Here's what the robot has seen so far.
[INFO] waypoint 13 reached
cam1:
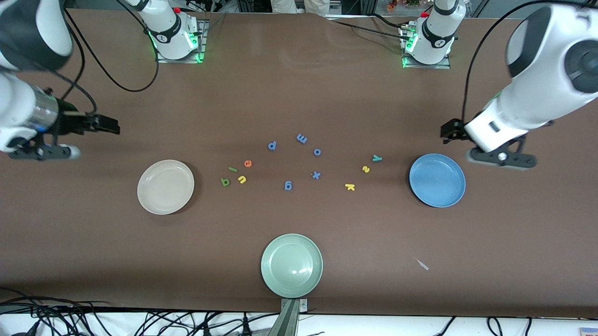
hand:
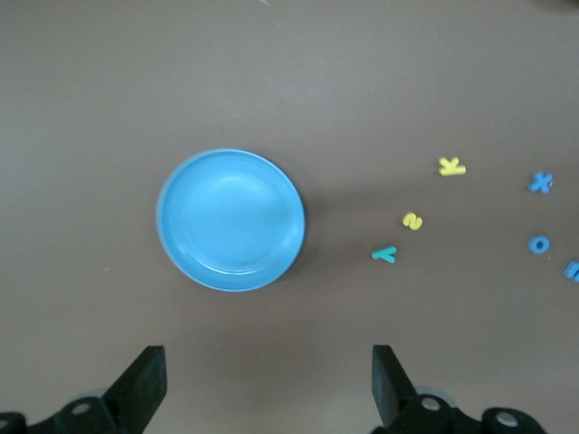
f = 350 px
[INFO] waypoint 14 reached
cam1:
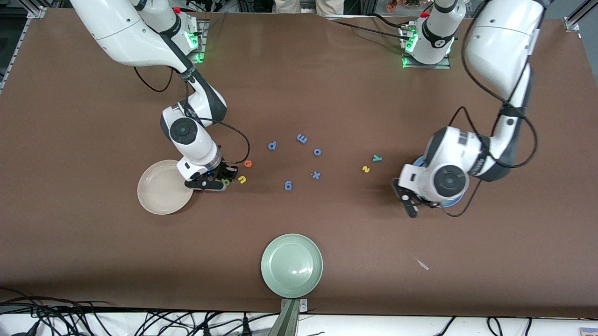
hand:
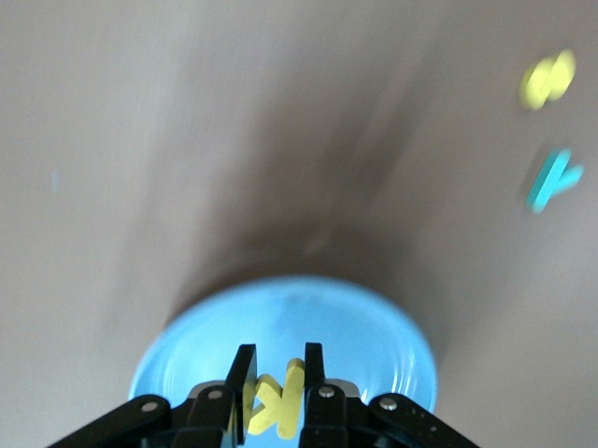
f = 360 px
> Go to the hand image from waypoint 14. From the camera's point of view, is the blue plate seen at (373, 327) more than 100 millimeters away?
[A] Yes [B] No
[A]
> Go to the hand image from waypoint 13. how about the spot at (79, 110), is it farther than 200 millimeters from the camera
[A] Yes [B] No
[A]
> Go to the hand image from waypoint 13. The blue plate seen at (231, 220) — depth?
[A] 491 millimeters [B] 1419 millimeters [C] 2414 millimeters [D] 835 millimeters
[A]
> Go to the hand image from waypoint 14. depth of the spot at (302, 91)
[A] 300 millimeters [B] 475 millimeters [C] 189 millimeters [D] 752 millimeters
[C]
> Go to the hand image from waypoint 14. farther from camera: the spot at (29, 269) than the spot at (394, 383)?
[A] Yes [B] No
[B]
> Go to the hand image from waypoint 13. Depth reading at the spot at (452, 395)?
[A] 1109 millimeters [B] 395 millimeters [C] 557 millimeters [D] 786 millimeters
[C]
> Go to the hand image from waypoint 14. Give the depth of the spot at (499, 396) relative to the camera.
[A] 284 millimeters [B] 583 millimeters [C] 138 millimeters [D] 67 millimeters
[A]
